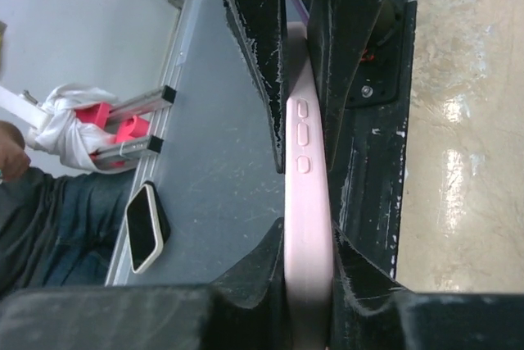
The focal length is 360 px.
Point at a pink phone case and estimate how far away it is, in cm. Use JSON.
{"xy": [309, 249], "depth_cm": 8.6}
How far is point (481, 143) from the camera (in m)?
0.323
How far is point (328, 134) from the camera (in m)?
0.139
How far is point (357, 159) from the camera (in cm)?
39.8
